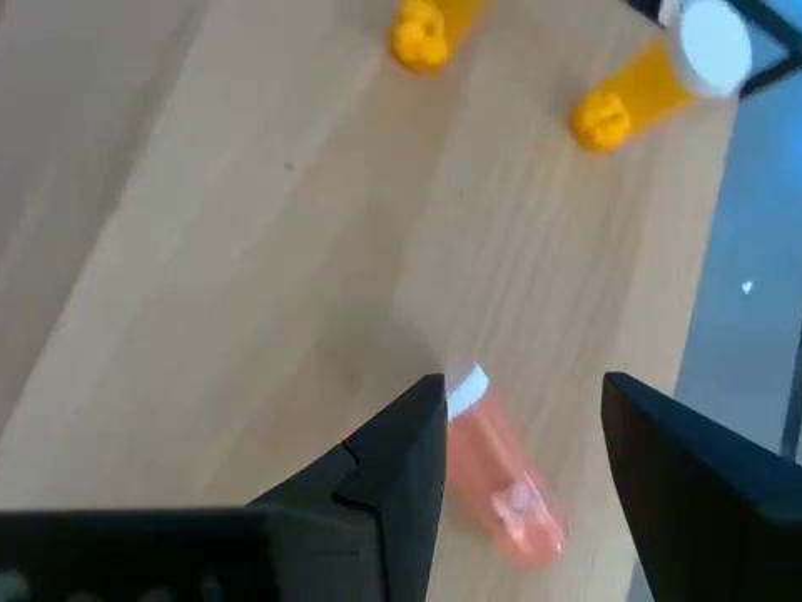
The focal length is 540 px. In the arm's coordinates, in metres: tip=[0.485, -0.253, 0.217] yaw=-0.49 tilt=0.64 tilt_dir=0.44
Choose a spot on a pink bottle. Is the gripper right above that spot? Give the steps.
Pink bottle: at (502, 477)
Going straight down, the gripper lands at: (429, 387)
Gap right in the image ~ 0.021 m
Gap up in the image ~ -0.027 m
Image right, in the arm's axes = (cos(yaw), sin(yaw)) = (cos(-0.49), sin(-0.49)) = (0.882, -0.471)
Image up, in the arm's axes = (-sin(yaw), cos(yaw)) = (0.471, 0.882)
Move = gap right * image right + gap up * image up = 0.021 * (0.882, -0.471) + (-0.027) * (0.471, 0.882) = (0.006, -0.034) m
Goal = tip + move = (0.485, -0.253) + (0.006, -0.034) = (0.491, -0.287) m
Distance to move = sqrt(0.006**2 + (-0.034)**2) = 0.035 m
Lined up (within 0.02 m)? 0.035 >= 0.02, so no
